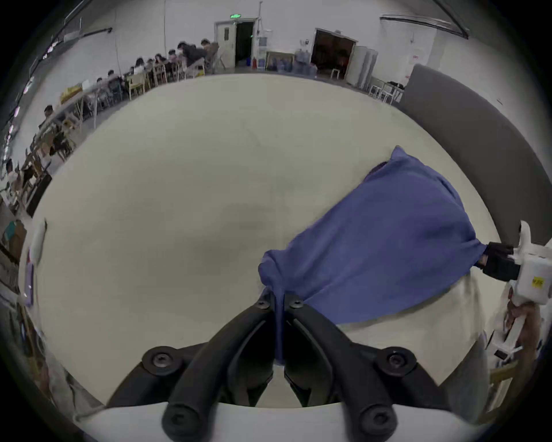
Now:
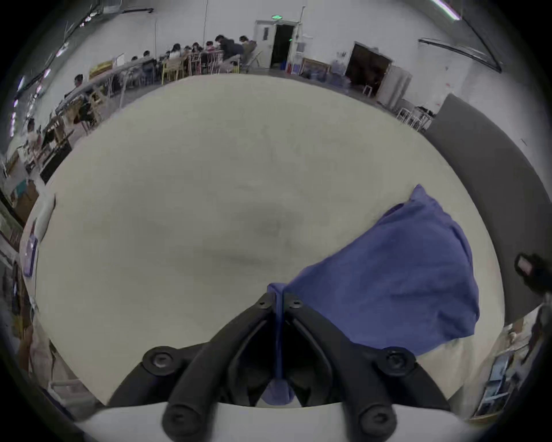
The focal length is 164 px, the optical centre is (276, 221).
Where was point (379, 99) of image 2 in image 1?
[348, 80]
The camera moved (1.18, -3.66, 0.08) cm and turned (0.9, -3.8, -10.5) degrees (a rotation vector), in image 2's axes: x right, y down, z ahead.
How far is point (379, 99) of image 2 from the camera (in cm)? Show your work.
Same point in image 1: (348, 80)
Lens distortion: too large to triangulate
Depth by eye ≈ 428.2 cm
